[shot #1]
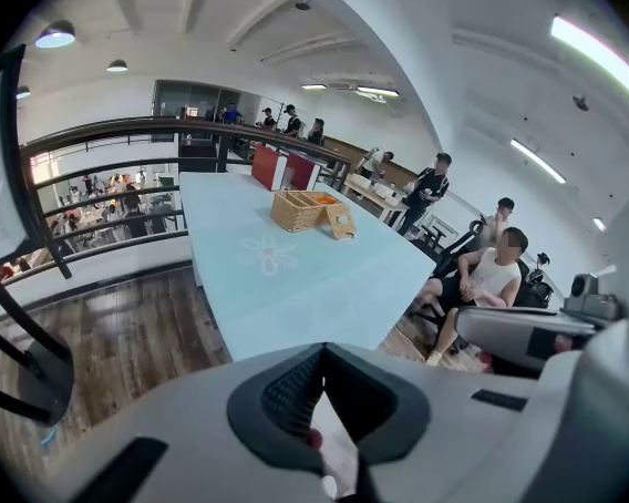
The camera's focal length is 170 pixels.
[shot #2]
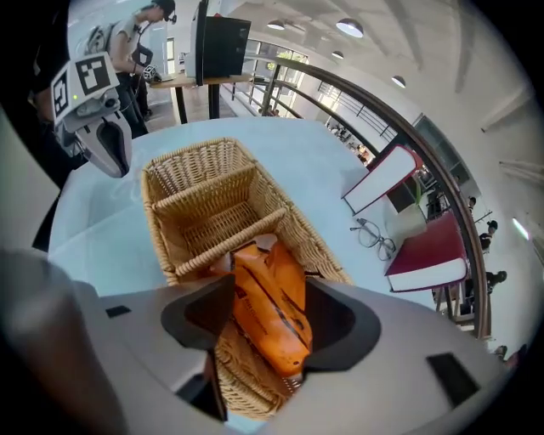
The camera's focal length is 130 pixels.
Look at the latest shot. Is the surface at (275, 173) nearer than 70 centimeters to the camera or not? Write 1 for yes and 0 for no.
1
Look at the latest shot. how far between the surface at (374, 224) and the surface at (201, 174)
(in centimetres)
about 41.0 centimeters
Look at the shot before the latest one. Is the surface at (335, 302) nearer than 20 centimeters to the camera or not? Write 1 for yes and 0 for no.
0
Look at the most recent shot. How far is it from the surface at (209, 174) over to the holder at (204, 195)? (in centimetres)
about 6.9 centimeters
